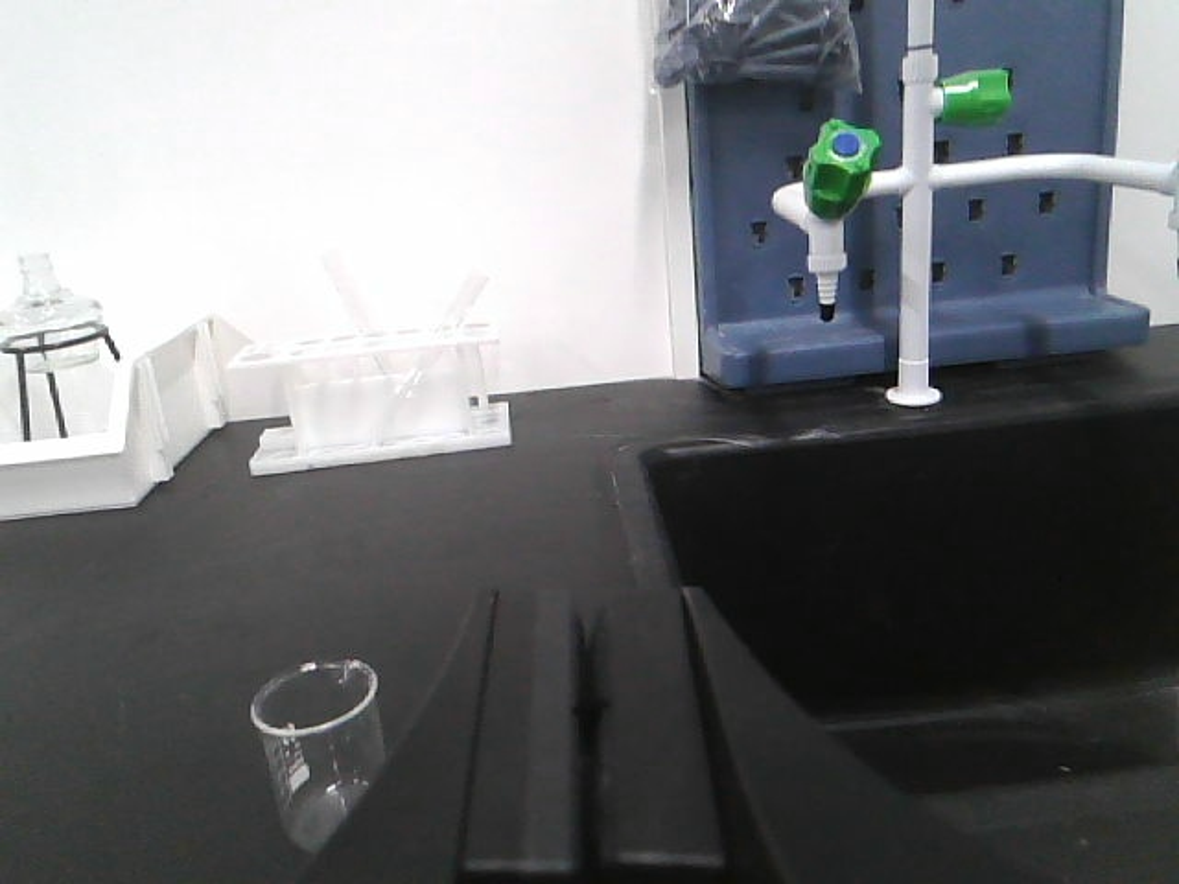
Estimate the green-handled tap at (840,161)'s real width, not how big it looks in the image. 3.7 centimetres
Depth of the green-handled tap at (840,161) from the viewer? 53.9 centimetres
